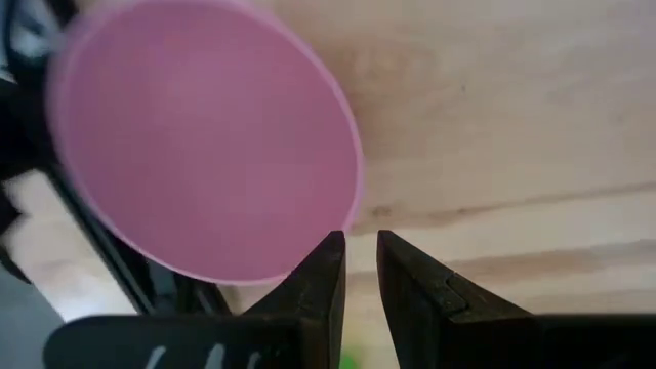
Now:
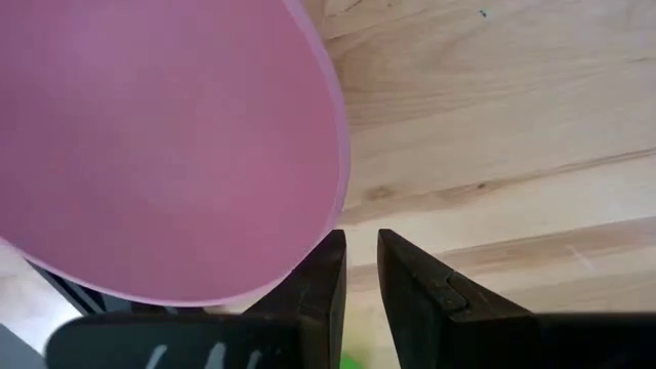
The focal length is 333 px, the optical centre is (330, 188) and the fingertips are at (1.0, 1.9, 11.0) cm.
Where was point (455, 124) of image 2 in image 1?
[444, 162]
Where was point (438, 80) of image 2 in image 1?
[430, 129]
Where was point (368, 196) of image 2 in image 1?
[372, 214]
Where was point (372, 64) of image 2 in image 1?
[380, 114]
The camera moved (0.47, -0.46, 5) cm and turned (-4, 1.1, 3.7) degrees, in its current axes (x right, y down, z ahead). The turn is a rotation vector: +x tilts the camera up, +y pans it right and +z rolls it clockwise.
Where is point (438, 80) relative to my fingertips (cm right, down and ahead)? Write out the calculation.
In image 1: (430, 129)
Lens distortion: small
Without the rotation = (430, 129) rotated by (4, -1.1, -3.7) degrees = (420, 99)
Disparity in y = 99 - 80 = 19 px
Pixels from centre = 99 - 188 = -89 px
Depth = (focal length * move down - pixels from centre * move ahead) / disparity = (333 * (-0.46) - (-89) * 5) / 19 = (-153.18 - (-445)) / 19 = 291.82 / 19 = 15.4 cm
Right of the camera = (x - centre x) * depth / focal length = (438 - 330) * 15.4 / 333 = 5.0 cm
Down from the camera = (y - centre y) * depth / focal length = (80 - 188) * 15.4 / 333 = -5.0 cm
From the fingertips = (right, down, depth) - fingertips = (5.0, -5.0, 15.4) - (1.0, 1.9, 11.0) = (4.0, -6.9, 4.4) cm
Between the fingers? no
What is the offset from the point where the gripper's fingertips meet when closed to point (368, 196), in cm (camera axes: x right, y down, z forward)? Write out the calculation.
In image 1: (372, 214)
Lens distortion: small
Without the rotation = (372, 214) rotated by (4, -1.1, -3.7) degrees = (366, 188)
Disparity in y = 188 - 196 = -8 px, too small to triangulate
Depth by eye ~ 18.8 cm
Right of the camera = (x - centre x) * depth / focal length = (368 - 330) * 18.8 / 333 = 2.1 cm
Down from the camera = (y - centre y) * depth / focal length = (196 - 188) * 18.8 / 333 = 0.5 cm
From the fingertips = (right, down, depth) - fingertips = (2.1, 0.5, 18.8) - (1.0, 1.9, 11.0) = (1.1, -1.4, 7.8) cm
Between the fingers? no
